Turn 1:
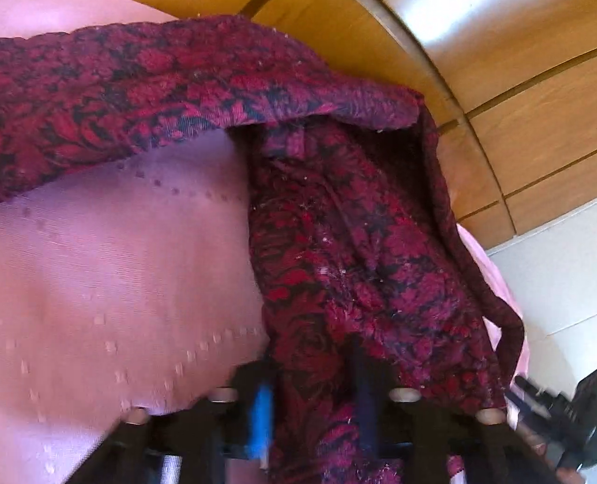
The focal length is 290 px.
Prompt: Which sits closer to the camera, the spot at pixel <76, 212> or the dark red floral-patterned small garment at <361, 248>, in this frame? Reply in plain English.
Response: That's the spot at pixel <76, 212>.

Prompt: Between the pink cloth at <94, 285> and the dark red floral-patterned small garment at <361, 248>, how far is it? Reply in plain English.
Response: Approximately 14.4 cm.

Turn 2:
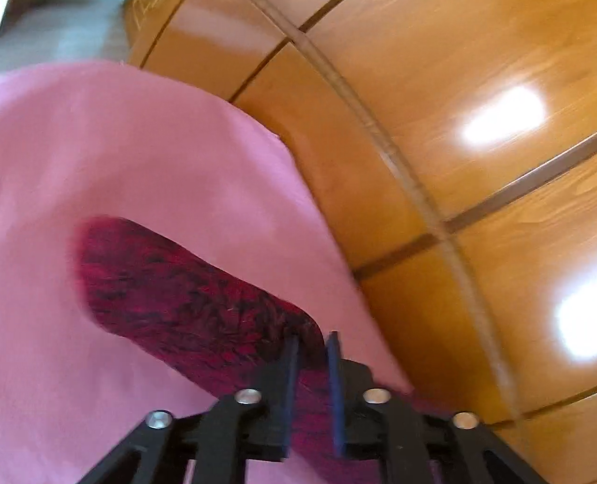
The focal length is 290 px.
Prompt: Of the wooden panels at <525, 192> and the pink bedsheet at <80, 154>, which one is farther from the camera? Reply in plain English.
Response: The farther one is the wooden panels.

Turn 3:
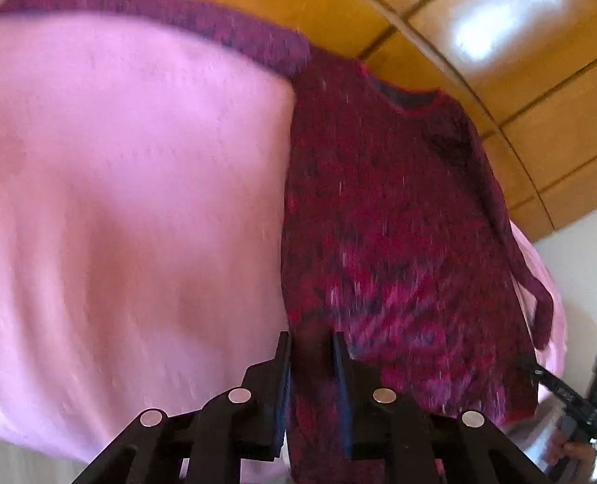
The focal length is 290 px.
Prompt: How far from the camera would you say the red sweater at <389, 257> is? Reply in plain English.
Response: Its depth is about 18.9 cm.

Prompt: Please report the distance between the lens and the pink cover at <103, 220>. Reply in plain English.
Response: I'd say 11.3 cm.

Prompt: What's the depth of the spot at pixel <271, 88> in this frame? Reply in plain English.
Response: Estimated at 25.5 cm.

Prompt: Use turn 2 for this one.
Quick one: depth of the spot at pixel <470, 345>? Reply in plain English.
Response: About 38.0 cm from the camera.

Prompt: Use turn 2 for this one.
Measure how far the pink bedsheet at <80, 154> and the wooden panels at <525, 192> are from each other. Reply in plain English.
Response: Best guess: 49.0 cm.

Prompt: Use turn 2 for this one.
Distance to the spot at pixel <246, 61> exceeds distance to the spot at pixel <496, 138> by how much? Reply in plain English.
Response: That's about 17.9 cm.

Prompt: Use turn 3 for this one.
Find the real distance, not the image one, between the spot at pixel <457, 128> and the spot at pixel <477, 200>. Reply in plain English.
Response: Straight line: 13.2 cm.

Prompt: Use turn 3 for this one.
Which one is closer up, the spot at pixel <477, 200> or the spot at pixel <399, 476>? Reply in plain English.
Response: the spot at pixel <399, 476>

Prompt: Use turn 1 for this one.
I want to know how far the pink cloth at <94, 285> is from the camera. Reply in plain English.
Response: I'd say 8.1 cm.

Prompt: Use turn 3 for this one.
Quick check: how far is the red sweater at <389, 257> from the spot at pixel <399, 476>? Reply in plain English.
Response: About 15.6 cm.

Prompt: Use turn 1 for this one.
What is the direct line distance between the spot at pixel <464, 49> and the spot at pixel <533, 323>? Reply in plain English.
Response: ~102.9 cm

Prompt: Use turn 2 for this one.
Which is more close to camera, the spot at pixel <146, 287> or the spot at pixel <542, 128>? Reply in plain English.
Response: the spot at pixel <146, 287>

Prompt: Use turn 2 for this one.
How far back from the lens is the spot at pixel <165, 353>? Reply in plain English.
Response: Roughly 12.2 cm from the viewpoint.

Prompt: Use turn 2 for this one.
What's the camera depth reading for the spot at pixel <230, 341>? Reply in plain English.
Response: About 11.5 cm.

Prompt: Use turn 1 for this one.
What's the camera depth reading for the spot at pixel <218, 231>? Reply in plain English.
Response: That's 13.1 cm.

